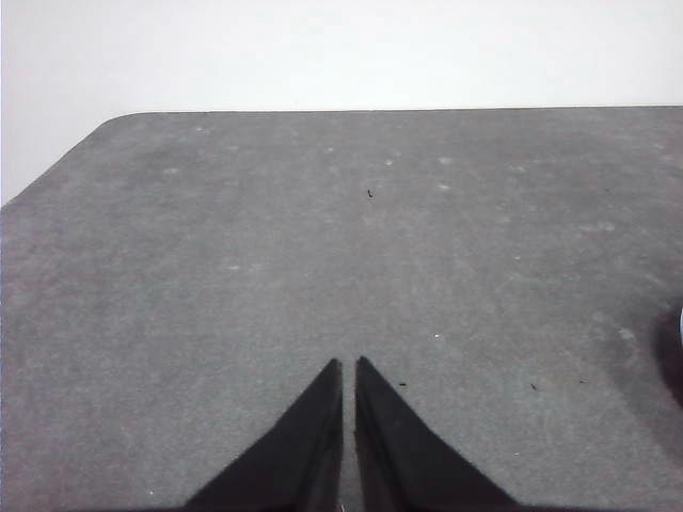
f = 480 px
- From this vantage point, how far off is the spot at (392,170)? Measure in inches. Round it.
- 21 inches
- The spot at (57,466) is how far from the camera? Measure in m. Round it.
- 0.23 metres
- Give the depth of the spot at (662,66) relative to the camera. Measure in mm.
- 692 millimetres
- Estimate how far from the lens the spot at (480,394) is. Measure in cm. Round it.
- 27 centimetres
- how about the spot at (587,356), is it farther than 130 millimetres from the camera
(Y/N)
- Y
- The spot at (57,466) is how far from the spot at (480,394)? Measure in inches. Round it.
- 8 inches
